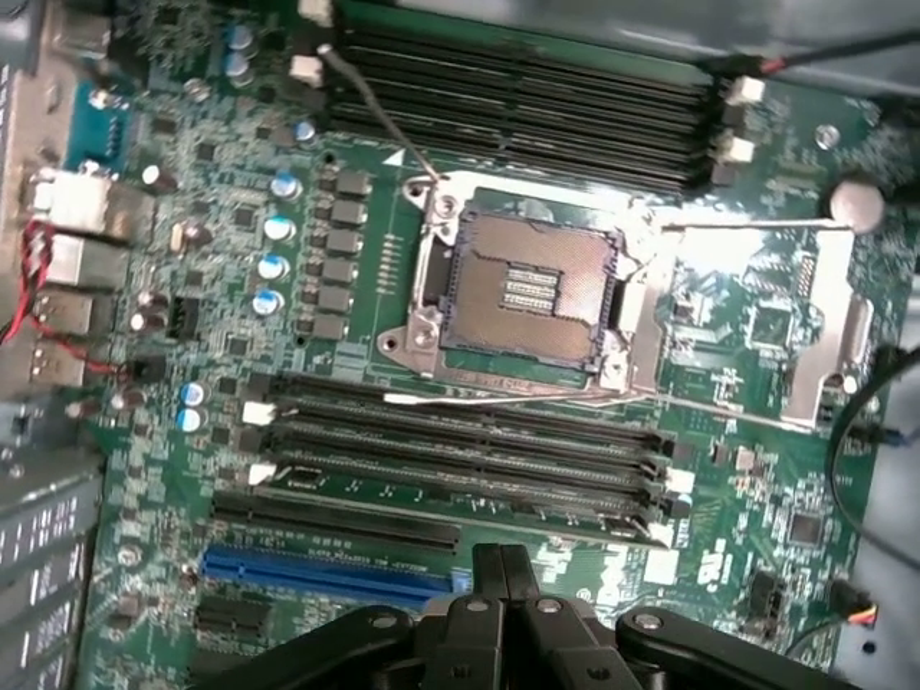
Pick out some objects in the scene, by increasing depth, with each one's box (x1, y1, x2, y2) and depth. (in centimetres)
red wire: [3, 220, 121, 375]; 17.5 cm
black cable: [760, 29, 920, 75]; 17.7 cm
black cable: [316, 43, 443, 181]; 18.9 cm
red wire: [760, 58, 786, 75]; 19.3 cm
green computer motherboard: [68, 0, 920, 690]; 20.5 cm
black cable: [783, 618, 847, 658]; 20.5 cm

